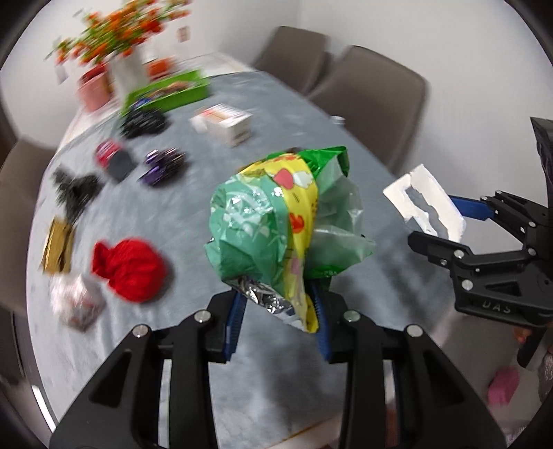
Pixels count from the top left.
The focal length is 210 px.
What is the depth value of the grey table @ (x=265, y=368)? approx. 18.9 cm
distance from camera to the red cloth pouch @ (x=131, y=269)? approx. 18.1 cm
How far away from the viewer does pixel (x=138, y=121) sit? approx. 34.0 cm
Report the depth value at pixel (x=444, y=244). approx. 10.8 cm
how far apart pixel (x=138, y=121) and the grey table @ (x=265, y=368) approx. 49.2 cm
